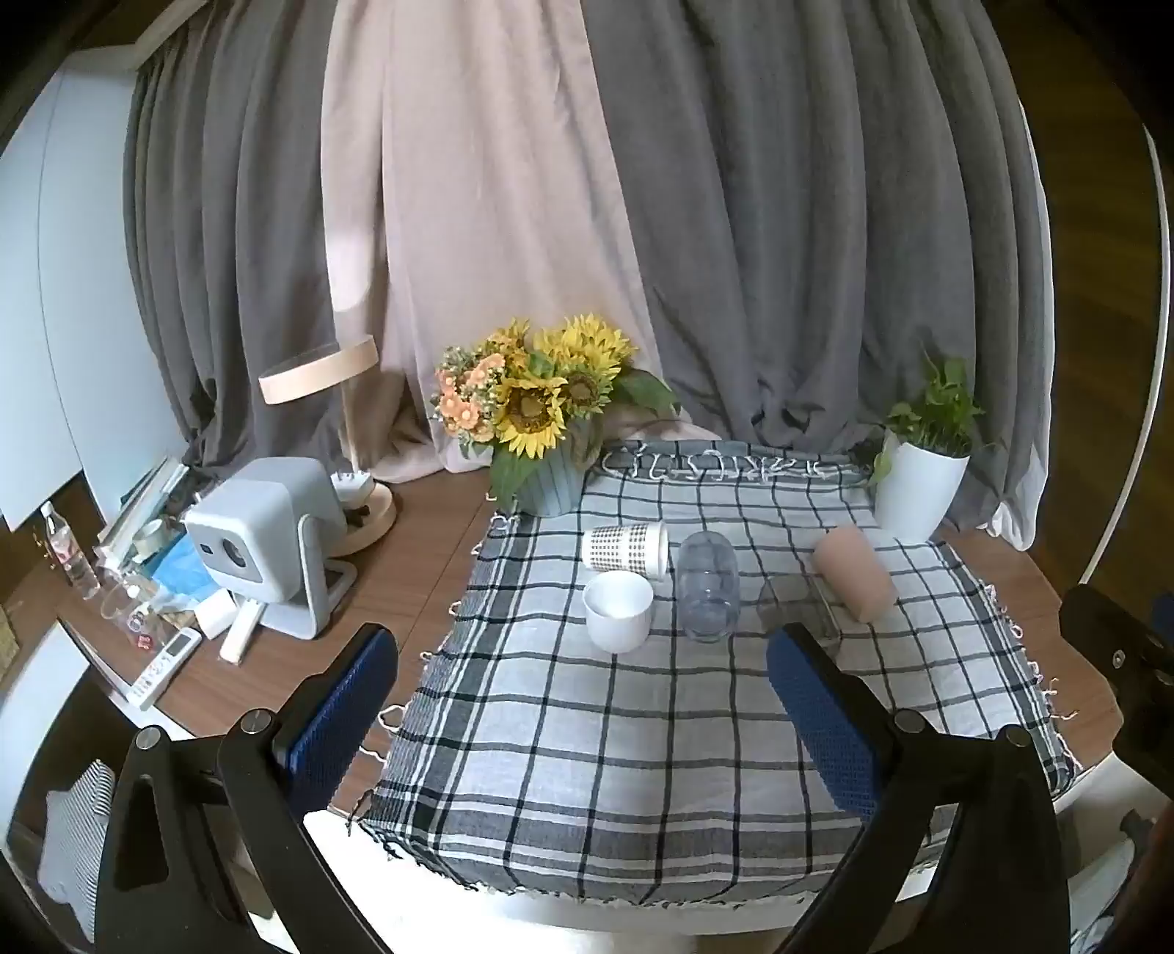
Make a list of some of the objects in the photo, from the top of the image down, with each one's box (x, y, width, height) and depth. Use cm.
yellow sunflower bouquet: [431, 315, 247, 187]; 49.0 cm
table lamp: [258, 335, 139, 222]; 65.1 cm
green potted plant: [874, 357, 108, 186]; 47.1 cm
checkered tablecloth: [362, 442, 712, 462]; 34.4 cm
white projector: [184, 457, 172, 201]; 37.7 cm
patterned paper cup: [580, 522, 88, 56]; 49.6 cm
pink cup: [813, 525, 84, 99]; 45.1 cm
clear glass cup: [676, 531, 64, 112]; 49.3 cm
white cup: [583, 570, 70, 84]; 44.1 cm
clear glass cup: [757, 572, 85, 88]; 48.0 cm

